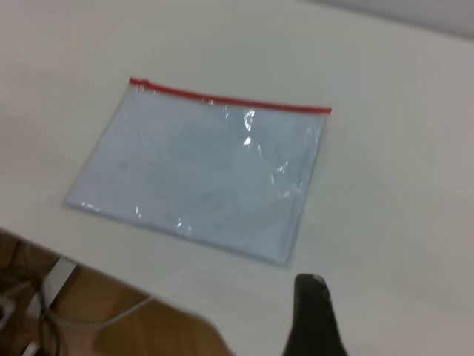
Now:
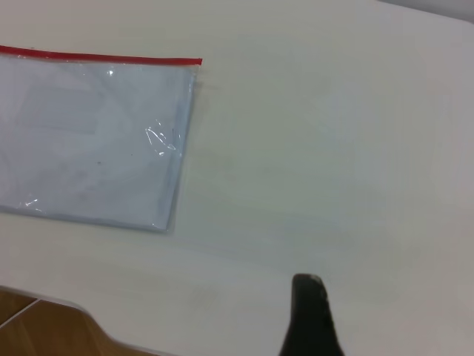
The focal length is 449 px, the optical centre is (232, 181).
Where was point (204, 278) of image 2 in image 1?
hidden
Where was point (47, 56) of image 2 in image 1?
[198, 99]
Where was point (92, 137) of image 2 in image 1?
[229, 173]
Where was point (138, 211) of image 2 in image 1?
[263, 243]
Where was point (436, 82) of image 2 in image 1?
out of view
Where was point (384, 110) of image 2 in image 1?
out of view
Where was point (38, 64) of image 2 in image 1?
[190, 105]
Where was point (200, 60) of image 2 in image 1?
[330, 109]
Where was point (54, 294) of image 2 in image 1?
[188, 305]
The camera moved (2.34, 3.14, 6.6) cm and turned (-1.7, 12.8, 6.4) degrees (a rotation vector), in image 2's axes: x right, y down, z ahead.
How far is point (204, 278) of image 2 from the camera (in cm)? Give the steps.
Match in image 1: hidden, so can't triangulate
Estimated depth ~ 47.3 cm
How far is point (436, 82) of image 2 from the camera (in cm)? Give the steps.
Match in image 1: out of view, so can't triangulate
Estimated depth ~ 63.1 cm
